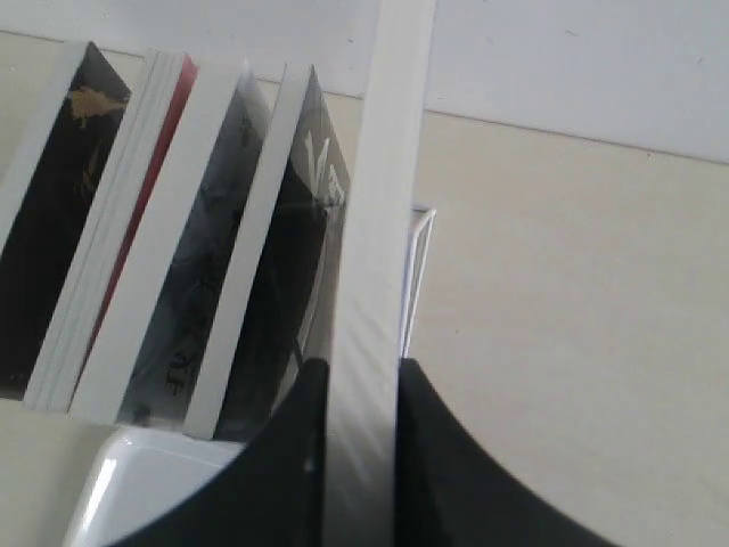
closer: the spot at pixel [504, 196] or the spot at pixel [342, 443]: the spot at pixel [342, 443]
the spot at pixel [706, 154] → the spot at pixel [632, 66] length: 4.4 inches
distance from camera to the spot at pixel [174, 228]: 8.0 inches
